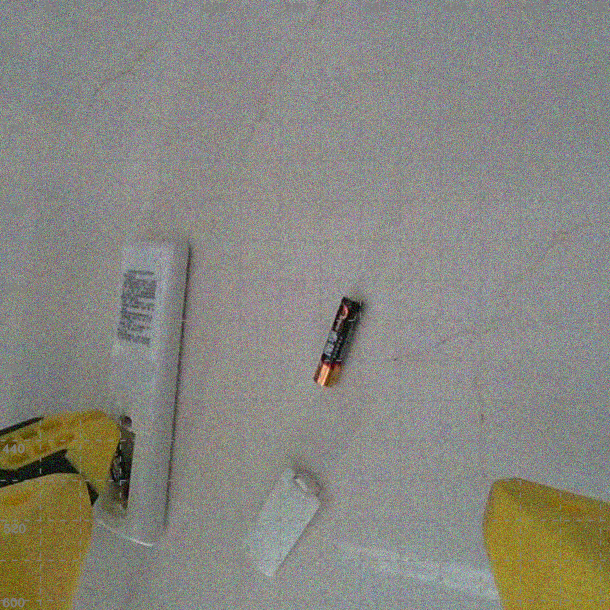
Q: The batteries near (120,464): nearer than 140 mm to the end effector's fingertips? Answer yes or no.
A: No.
